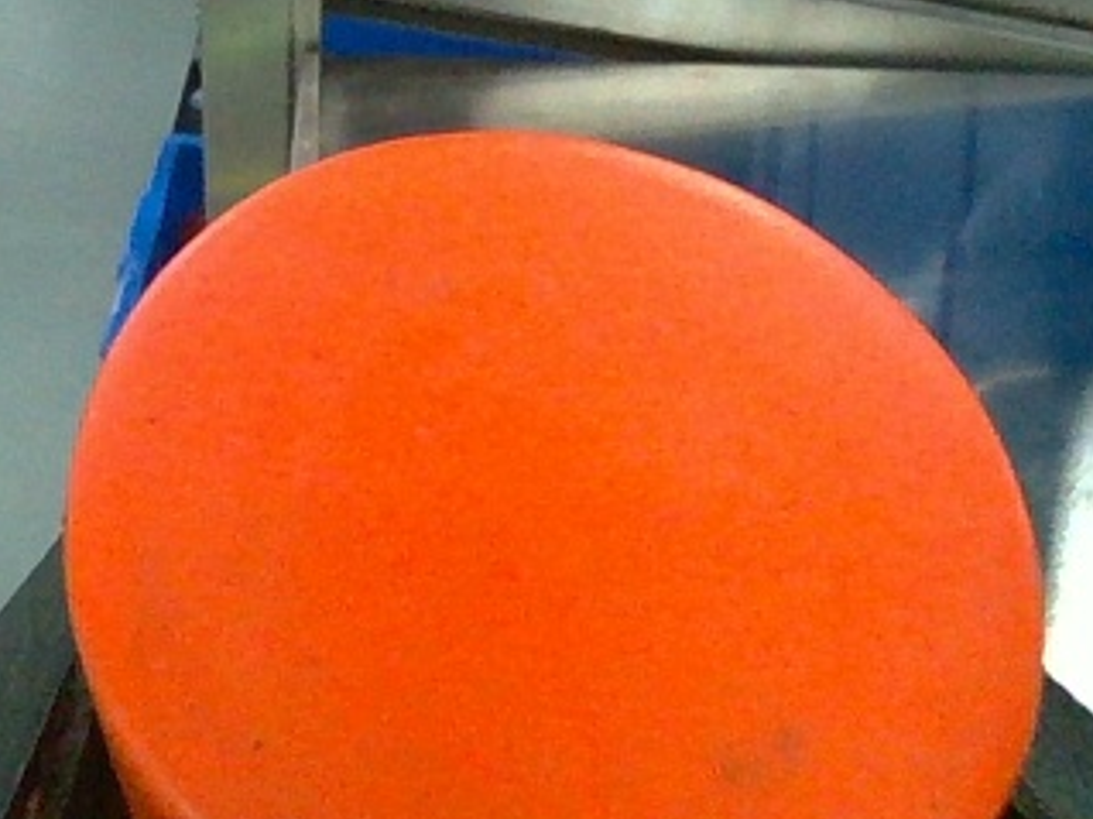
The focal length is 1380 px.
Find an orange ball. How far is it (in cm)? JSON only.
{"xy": [549, 526], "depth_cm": 6.3}
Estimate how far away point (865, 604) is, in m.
0.062
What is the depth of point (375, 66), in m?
0.733
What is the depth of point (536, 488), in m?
0.063
